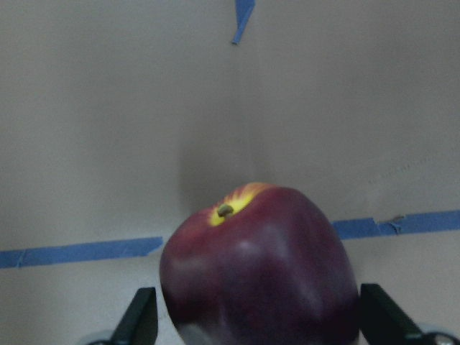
range to the apple at (259, 266) from gripper tips:
0.045 metres
